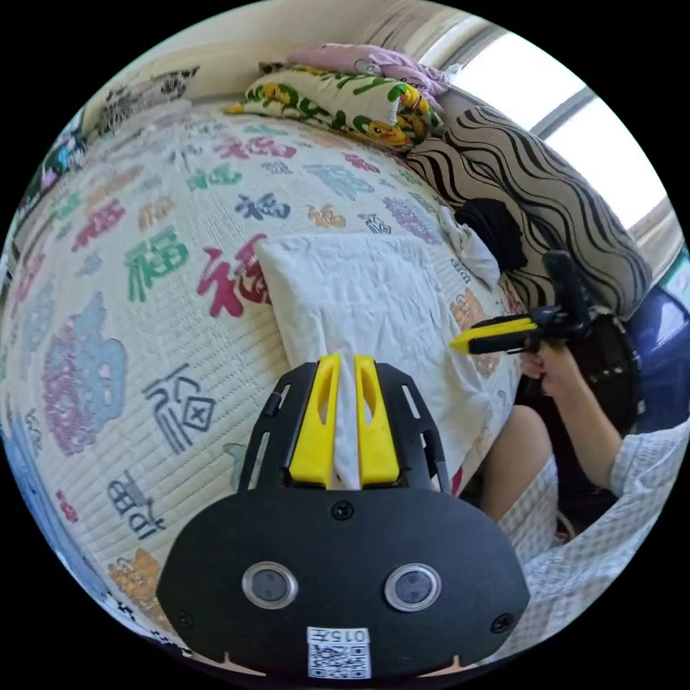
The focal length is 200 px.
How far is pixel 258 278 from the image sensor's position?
8.83 inches

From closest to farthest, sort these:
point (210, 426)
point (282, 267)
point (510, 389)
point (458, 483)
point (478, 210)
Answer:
point (210, 426), point (282, 267), point (458, 483), point (510, 389), point (478, 210)

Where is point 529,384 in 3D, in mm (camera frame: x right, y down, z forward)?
(617, 108, 519)

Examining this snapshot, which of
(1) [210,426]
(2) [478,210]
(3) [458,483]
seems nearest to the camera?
(1) [210,426]

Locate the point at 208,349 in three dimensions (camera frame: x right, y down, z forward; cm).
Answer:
(-14.3, -0.3, 18.0)

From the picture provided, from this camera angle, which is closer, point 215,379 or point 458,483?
point 215,379

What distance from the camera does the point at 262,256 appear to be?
0.669ft

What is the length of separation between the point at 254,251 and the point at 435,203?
0.710 m

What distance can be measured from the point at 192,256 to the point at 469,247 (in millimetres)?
607

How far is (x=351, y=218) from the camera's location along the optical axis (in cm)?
33.3

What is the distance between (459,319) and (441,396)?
7.04 inches

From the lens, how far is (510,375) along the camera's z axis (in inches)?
15.86

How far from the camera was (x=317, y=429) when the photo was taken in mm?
77

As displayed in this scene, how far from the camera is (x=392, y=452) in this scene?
0.067 metres

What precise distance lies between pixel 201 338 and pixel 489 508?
56.3 centimetres

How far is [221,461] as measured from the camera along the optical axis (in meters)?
0.154

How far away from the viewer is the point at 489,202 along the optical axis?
1.634 feet

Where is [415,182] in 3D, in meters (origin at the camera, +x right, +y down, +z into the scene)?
(0.268, -0.669, 0.603)

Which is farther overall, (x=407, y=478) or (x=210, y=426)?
(x=210, y=426)

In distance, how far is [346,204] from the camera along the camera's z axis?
34.6cm

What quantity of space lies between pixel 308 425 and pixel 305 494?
0.100 ft

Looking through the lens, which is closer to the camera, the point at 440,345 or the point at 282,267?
the point at 282,267

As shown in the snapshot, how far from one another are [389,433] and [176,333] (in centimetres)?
22.6
